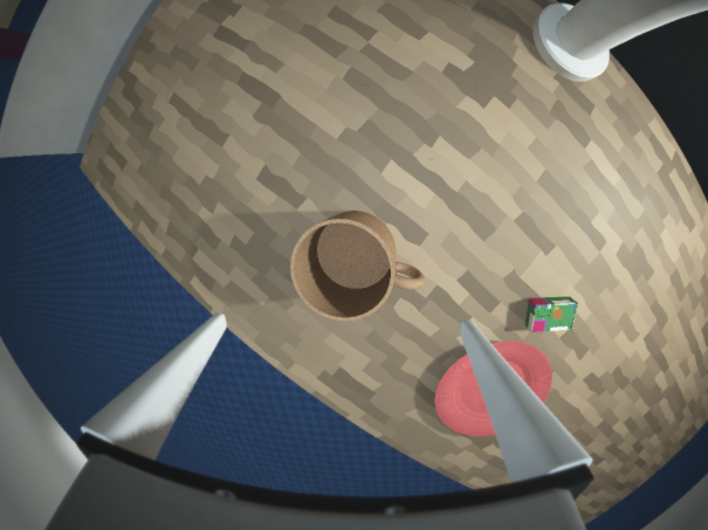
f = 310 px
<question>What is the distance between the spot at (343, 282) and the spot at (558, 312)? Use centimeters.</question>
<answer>23.4 cm.</answer>
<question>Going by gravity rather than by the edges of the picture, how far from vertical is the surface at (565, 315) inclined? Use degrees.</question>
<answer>90°.</answer>
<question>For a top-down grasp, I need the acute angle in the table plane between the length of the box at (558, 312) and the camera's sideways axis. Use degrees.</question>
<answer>2°.</answer>
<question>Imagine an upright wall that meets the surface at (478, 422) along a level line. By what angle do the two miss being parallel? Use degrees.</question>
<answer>68°.</answer>
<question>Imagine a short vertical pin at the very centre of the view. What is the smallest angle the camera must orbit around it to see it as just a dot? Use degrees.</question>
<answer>18°.</answer>
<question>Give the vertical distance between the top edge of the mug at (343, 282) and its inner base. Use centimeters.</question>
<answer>6.9 cm.</answer>
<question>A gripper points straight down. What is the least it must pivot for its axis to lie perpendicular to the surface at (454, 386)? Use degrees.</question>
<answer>24°.</answer>
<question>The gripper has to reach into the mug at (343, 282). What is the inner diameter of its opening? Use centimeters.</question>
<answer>7.9 cm.</answer>
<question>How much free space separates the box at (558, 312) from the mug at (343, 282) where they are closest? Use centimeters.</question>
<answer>12.6 cm.</answer>
